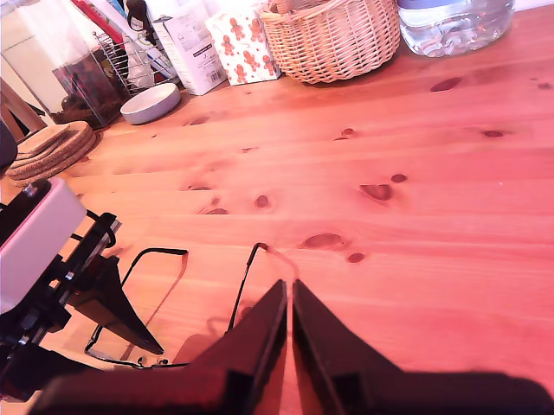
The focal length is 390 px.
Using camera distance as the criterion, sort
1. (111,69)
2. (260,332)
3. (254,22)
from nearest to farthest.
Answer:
(260,332), (254,22), (111,69)

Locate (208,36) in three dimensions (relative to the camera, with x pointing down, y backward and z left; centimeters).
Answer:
(-34.2, -77.7, 14.7)

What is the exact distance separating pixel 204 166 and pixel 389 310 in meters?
0.363

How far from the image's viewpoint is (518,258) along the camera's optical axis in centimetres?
28.3

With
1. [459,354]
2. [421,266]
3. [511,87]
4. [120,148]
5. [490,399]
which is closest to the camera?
[490,399]

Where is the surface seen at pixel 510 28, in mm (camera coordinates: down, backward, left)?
(-263, -569, -330)

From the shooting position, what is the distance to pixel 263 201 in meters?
0.444

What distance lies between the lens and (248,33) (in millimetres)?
692

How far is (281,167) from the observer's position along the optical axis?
490 mm

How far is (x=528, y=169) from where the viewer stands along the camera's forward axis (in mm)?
347

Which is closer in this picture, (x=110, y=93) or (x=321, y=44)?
(x=321, y=44)

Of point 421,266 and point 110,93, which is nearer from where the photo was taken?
point 421,266

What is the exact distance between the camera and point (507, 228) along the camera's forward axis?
306 millimetres

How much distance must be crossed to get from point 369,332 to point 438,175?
0.591 ft

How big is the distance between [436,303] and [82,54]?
3.179ft

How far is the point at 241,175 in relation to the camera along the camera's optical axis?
50.5 cm

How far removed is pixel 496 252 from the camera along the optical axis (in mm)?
293

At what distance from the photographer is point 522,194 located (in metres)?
0.326

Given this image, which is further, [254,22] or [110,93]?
[110,93]

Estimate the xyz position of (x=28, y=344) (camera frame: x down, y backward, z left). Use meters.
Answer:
(0.079, -0.230, 0.149)

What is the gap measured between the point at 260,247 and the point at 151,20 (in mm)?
612

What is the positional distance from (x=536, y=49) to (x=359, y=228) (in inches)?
14.42

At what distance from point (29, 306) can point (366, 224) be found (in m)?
0.265
